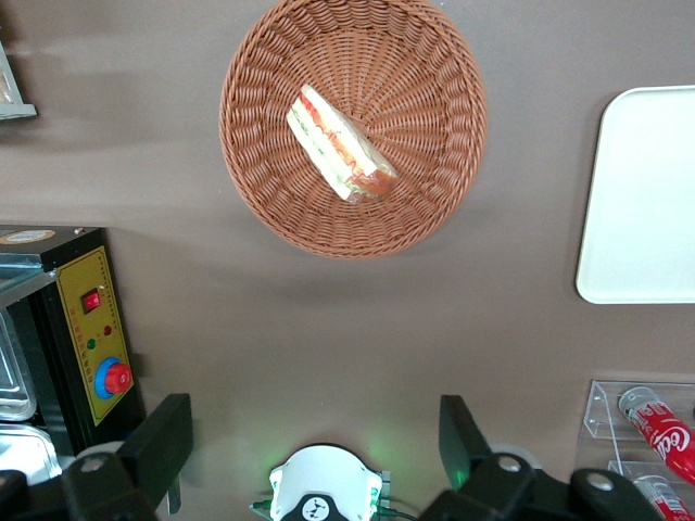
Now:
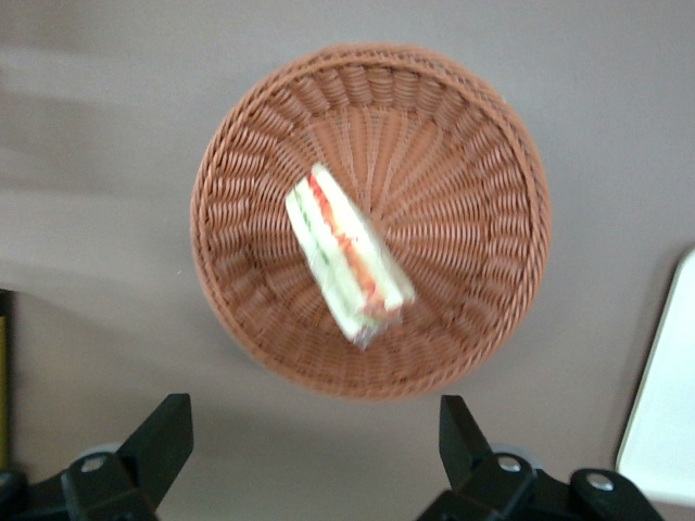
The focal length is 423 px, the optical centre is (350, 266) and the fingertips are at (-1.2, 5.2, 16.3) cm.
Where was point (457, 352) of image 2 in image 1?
[433, 209]
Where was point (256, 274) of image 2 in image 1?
[277, 179]
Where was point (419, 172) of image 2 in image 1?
[383, 76]
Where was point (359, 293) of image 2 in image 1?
[346, 168]
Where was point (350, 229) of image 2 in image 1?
[334, 126]
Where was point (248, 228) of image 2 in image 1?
[263, 146]
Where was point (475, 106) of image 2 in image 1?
[411, 14]
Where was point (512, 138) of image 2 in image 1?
[444, 34]
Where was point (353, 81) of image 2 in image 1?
[319, 13]
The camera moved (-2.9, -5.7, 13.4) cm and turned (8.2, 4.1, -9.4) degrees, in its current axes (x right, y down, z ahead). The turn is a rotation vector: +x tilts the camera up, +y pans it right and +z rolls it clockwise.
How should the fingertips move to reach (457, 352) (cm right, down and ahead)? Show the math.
In image 1: (433, 209)
Lens distortion: small
Without the rotation = (433, 209) rotated by (-8.2, -4.1, 9.4) degrees = (405, 282)
Disparity in y = 282 - 352 = -70 px
Pixels from centre = 282 - 266 = 16 px
Depth = (focal length * move down - pixels from centre * move ahead) / disparity = (423 * (-5.7) - 16 * 13.4) / (-70) = (-2411.1 - 214.4) / (-70) = -2625.5 / (-70) = 37.5 cm
Right of the camera = (x - centre x) * depth / focal length = (457 - 350) * 37.5 / 423 = 9.5 cm
Down from the camera = (y - centre y) * depth / focal length = (352 - 266) * 37.5 / 423 = 7.6 cm
Offset = (right, down, depth) - fingertips = (9.5, 7.6, 37.5) - (-1.2, 5.2, 16.3) = (10.7, 2.4, 21.2) cm
Between the fingers? no
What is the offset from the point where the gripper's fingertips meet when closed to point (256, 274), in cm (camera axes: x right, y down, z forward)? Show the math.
In image 1: (277, 179)
Lens distortion: small
Without the rotation = (277, 179) rotated by (-8.2, -4.1, 9.4) degrees = (258, 227)
Disparity in y = 227 - 274 = -47 px
Pixels from centre = 227 - 266 = -39 px
Depth = (focal length * move down - pixels from centre * move ahead) / disparity = (423 * (-5.7) - (-39) * 13.4) / (-47) = (-2411.1 - (-522.6)) / (-47) = -1888.5 / (-47) = 40.2 cm
Right of the camera = (x - centre x) * depth / focal length = (256 - 350) * 40.2 / 423 = -8.9 cm
Down from the camera = (y - centre y) * depth / focal length = (274 - 266) * 40.2 / 423 = 0.8 cm
Offset = (right, down, depth) - fingertips = (-8.9, 0.8, 40.2) - (-1.2, 5.2, 16.3) = (-7.7, -4.4, 23.9) cm
Between the fingers? no
